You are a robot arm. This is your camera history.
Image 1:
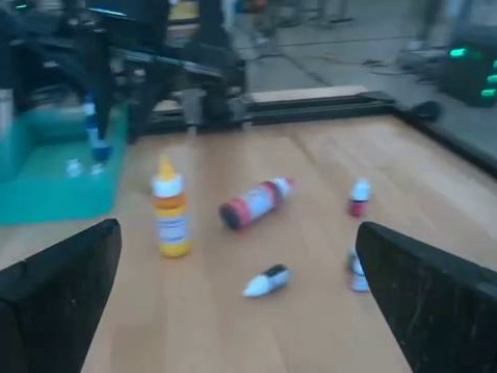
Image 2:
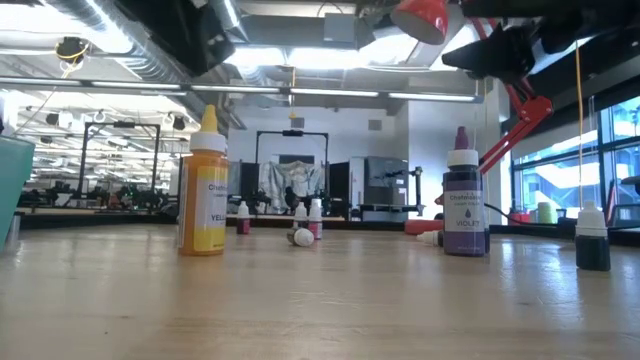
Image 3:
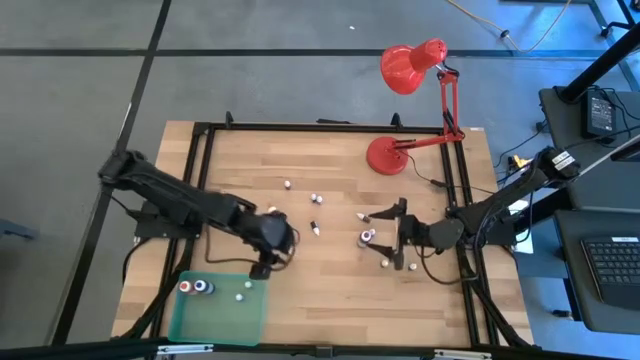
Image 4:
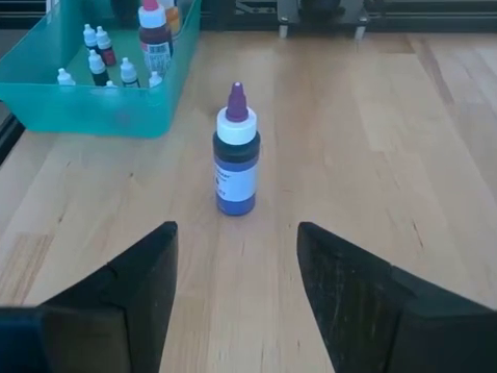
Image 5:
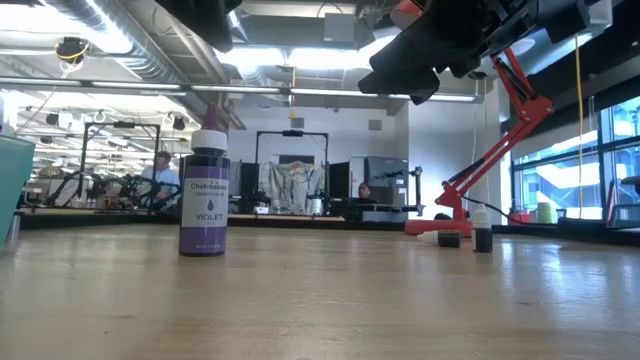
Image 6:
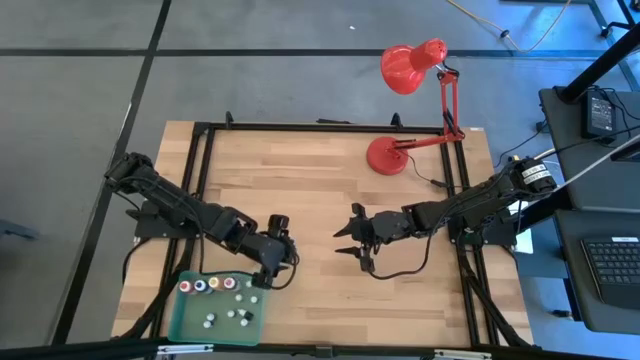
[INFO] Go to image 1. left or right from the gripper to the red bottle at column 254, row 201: Right.
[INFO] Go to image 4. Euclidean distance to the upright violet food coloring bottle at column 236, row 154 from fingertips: 140 mm.
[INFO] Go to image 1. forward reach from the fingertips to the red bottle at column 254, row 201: 284 mm.
